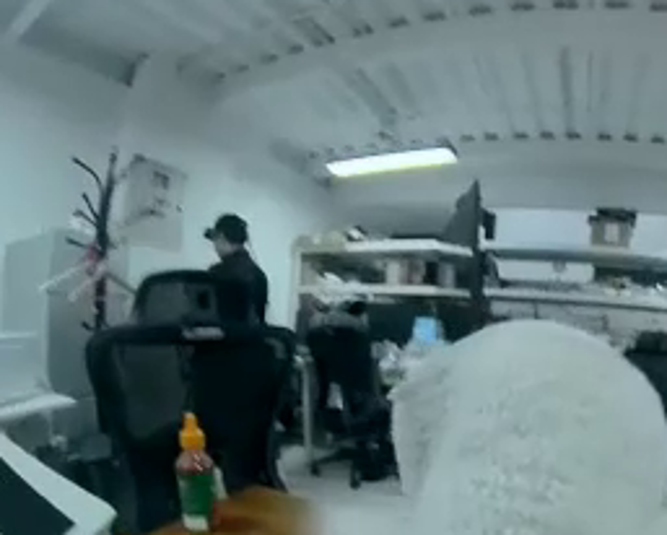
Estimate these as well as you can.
From the camera, how far is the spot at column 403, row 172, in feet? A rough figure will do. Say it as you would aloud.
=> Fourteen feet.
Can you tell how far the spot at column 411, row 84 is from the camera, in feet? A rough figure will do. Say it as you would aloud.
=> Ten feet.
How far is the spot at column 403, row 172 located from the spot at column 411, row 84, in feet? A rough figure will do. Say it as you would aloud.
=> Four feet.
